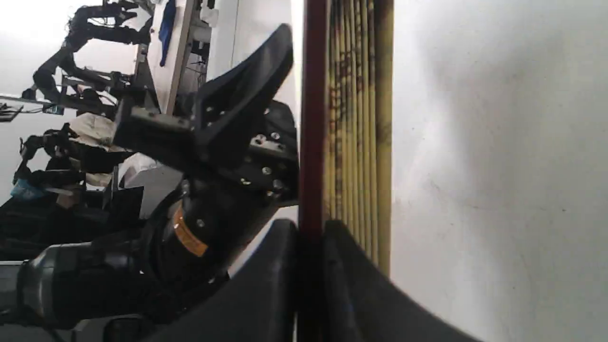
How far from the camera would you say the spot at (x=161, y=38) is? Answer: I'd say 217.5cm.
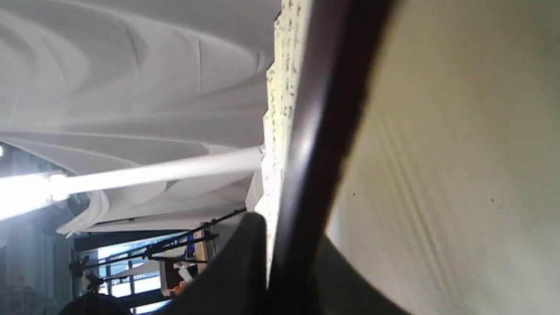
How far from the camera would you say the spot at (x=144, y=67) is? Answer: I'd say 175.8cm.
